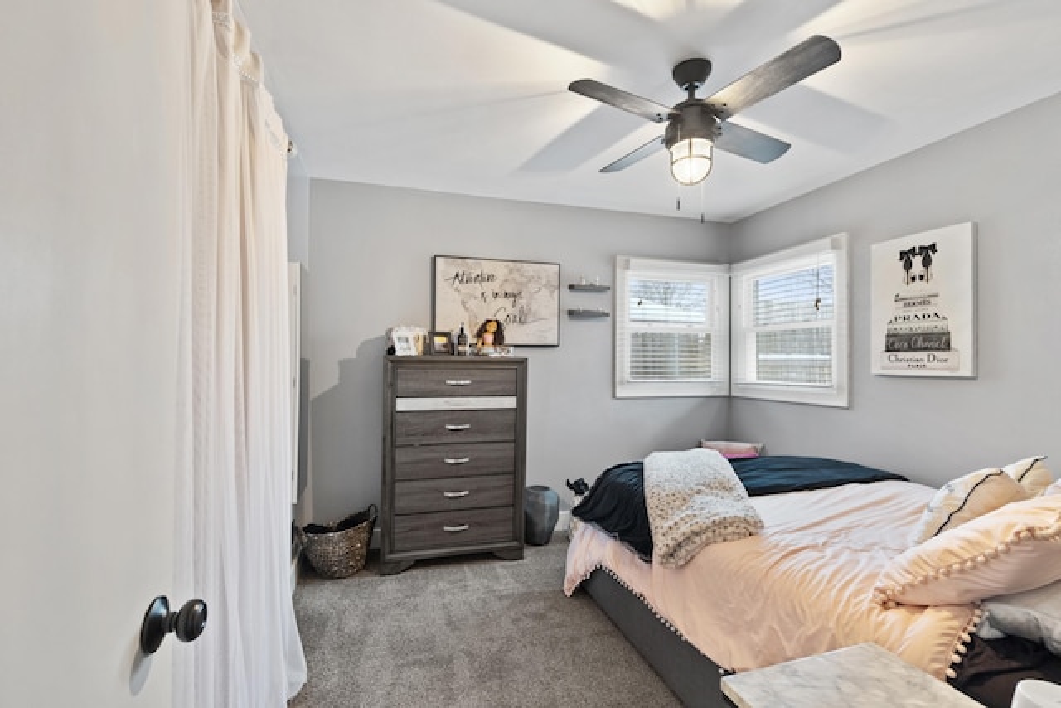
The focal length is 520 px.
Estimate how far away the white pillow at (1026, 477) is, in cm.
177.1
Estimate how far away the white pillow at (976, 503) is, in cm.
160.3
